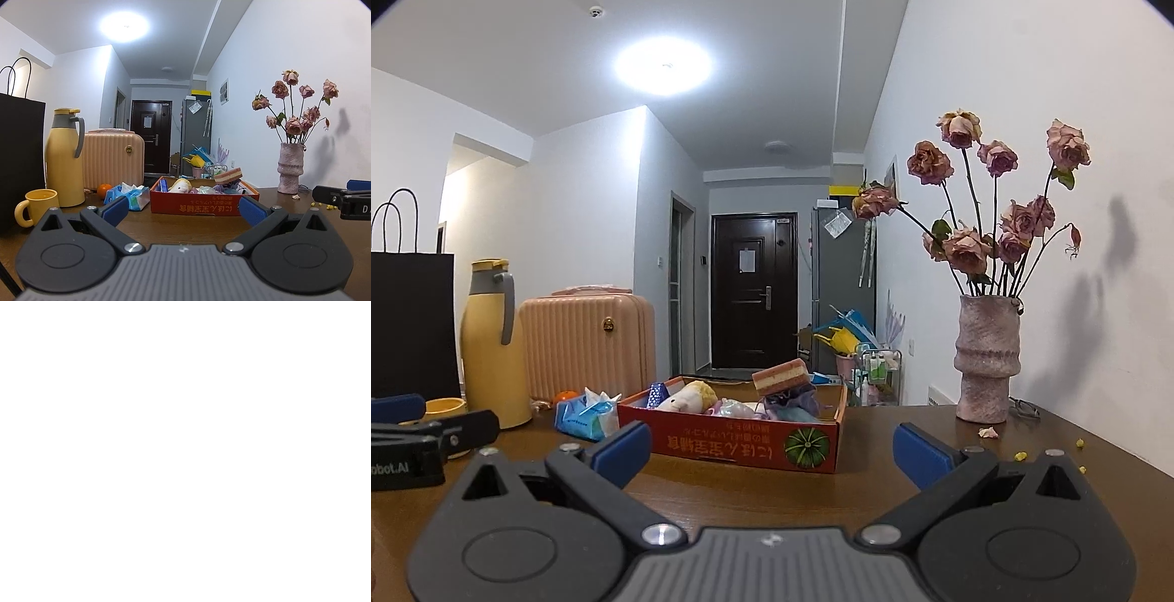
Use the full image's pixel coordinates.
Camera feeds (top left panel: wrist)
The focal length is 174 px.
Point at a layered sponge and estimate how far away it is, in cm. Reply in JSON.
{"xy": [228, 176], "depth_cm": 51.7}
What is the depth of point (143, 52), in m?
2.966
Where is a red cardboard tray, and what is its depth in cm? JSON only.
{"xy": [204, 206], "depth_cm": 48.5}
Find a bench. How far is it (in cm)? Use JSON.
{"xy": [185, 228], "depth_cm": 40.8}
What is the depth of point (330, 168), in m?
0.638
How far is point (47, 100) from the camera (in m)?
2.444
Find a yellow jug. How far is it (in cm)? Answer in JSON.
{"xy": [65, 160], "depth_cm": 43.0}
